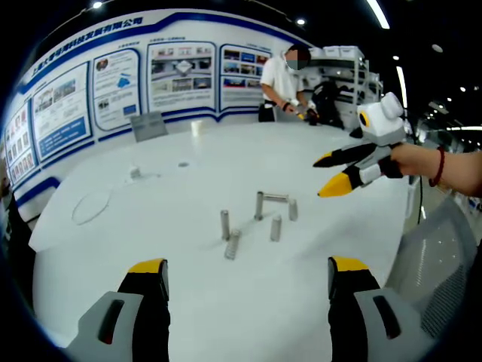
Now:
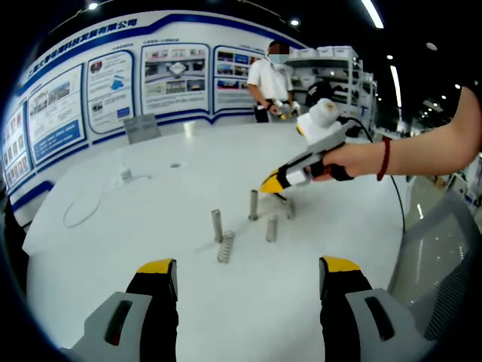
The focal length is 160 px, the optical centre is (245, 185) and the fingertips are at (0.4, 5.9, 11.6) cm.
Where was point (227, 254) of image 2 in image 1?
[233, 251]
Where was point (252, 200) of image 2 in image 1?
[258, 201]
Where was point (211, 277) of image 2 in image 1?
[217, 273]
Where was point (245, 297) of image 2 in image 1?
[250, 292]
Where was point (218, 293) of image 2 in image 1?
[224, 289]
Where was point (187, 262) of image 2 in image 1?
[193, 260]
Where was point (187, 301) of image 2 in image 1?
[193, 297]
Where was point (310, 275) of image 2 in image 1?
[315, 275]
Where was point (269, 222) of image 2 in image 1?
[274, 221]
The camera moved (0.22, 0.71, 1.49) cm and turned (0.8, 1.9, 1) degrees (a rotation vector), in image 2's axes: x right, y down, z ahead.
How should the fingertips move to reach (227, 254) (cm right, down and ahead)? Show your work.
Same point in image 1: (233, 251)
Lens distortion: small
Without the rotation = (233, 251) rotated by (-0.8, -1.9, -1) degrees = (229, 254)
Disparity in x = 229 - 227 = 2 px, too small to triangulate
Depth by eye ≈ 21.3 cm
Right of the camera ≈ -2.6 cm
Down from the camera ≈ 9.9 cm
Offset = (right, down, depth) - fingertips = (-2.6, 9.9, 21.3) - (0.4, 5.9, 11.6) = (-3.0, 4.0, 9.7) cm
Is that point where the fingertips would close? no
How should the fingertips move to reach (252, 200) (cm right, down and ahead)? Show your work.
Same point in image 1: (258, 201)
Lens distortion: small
Without the rotation = (258, 201) rotated by (-0.8, -1.9, -1) degrees = (253, 203)
Disparity in y = 203 - 200 = 3 px, too small to triangulate
Depth by eye ≈ 26.0 cm
Right of the camera ≈ 1.2 cm
Down from the camera ≈ 2.6 cm
Offset = (right, down, depth) - fingertips = (1.2, 2.6, 26.0) - (0.4, 5.9, 11.6) = (0.8, -3.3, 14.4) cm
Is that point where the fingertips would close? no
